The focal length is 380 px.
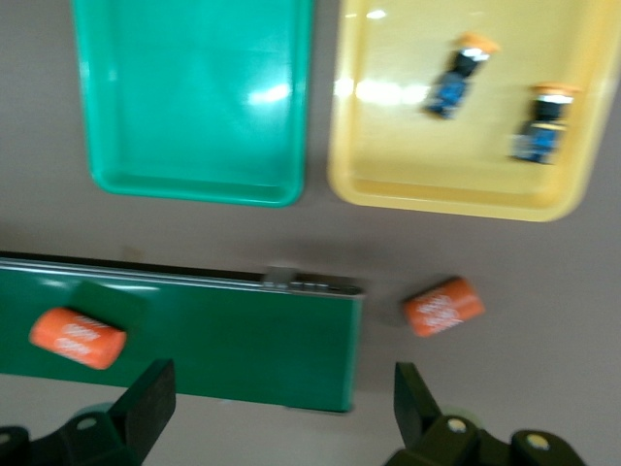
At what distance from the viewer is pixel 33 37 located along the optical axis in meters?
0.427

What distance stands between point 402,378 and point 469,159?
346 millimetres

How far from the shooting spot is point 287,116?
42.3cm

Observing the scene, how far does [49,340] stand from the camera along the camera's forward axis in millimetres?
434

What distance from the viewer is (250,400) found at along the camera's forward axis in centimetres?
45.5

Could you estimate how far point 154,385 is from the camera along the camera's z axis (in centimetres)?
12.9

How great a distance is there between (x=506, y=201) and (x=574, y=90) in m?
0.128

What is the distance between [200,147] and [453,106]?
0.284 meters

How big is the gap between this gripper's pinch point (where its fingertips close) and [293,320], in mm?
261

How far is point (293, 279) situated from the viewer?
17.57 inches

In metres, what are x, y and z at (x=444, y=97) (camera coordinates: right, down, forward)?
(0.131, -0.136, 0.372)

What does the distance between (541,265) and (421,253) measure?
0.142 meters

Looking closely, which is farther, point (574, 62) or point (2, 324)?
point (2, 324)

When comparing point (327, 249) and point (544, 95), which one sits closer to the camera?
point (544, 95)

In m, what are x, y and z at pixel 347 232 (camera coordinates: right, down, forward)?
(0.042, -0.002, 0.456)

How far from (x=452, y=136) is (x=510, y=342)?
0.893 ft

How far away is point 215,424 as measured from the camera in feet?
1.838

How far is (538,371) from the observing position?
483 mm

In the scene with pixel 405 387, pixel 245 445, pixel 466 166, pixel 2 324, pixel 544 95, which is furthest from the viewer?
pixel 245 445

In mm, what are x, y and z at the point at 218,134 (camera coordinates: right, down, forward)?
(-110, -117, 438)

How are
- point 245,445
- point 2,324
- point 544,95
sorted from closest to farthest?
point 544,95 → point 2,324 → point 245,445

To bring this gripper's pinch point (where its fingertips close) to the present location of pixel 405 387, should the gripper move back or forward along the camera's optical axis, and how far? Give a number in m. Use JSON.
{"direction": "back", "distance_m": 0.034}

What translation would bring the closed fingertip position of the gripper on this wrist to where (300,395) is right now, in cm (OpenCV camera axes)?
(-0.4, 13.3, 28.5)

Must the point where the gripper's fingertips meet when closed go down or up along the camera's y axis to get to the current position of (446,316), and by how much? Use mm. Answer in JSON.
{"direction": "down", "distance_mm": 36}

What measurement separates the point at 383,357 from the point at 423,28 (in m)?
0.395

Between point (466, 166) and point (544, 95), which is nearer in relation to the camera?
point (544, 95)

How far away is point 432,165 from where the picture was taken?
1.393 ft
